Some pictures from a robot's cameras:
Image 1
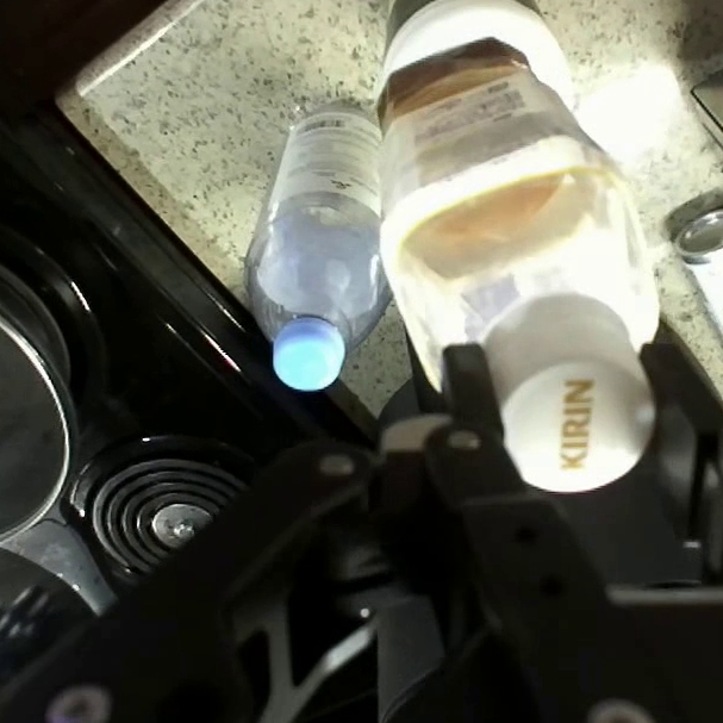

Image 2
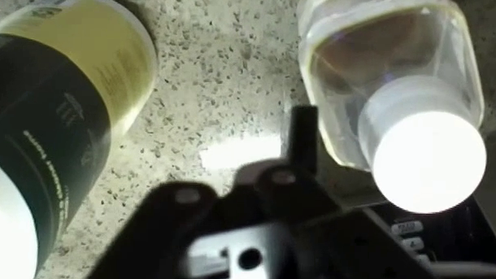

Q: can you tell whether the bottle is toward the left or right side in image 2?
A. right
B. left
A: A.
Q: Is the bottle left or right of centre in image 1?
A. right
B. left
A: A.
